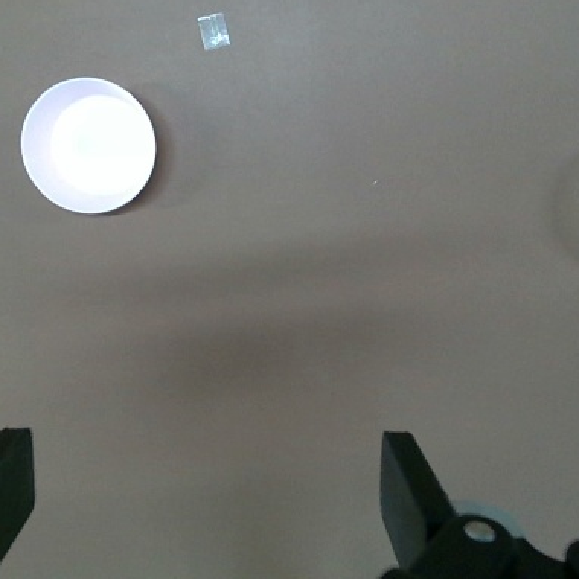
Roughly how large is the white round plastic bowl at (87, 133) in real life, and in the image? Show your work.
Real span ~ 12.3 cm
Edges: (89, 78), (89, 212)
Span in pixels = 212 - 78 = 134 px
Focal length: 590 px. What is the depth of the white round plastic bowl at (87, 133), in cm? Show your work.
Depth = focal length * real span / span in pixels = 590 * 12.3 / 134 = 54.2 cm
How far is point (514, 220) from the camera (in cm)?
55.8
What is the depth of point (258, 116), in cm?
54.9
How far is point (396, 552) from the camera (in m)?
0.132
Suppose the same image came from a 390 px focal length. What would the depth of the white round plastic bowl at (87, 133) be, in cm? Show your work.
Depth = focal length * real span / span in pixels = 390 * 12.3 / 134 = 35.8 cm
